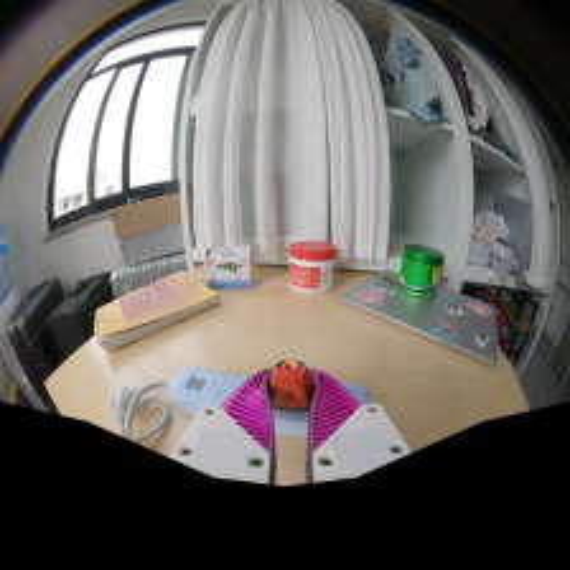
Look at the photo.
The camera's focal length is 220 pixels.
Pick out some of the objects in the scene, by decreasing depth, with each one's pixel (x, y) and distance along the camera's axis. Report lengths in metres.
- cardboard box: [146, 230]; 0.709 m
- small white box: [232, 265]; 0.466 m
- white jar with red lid: [311, 263]; 0.421 m
- green jar: [421, 268]; 0.361 m
- yellow book: [153, 306]; 0.355 m
- gray laptop with stickers: [464, 324]; 0.279 m
- light blue power strip: [192, 390]; 0.181 m

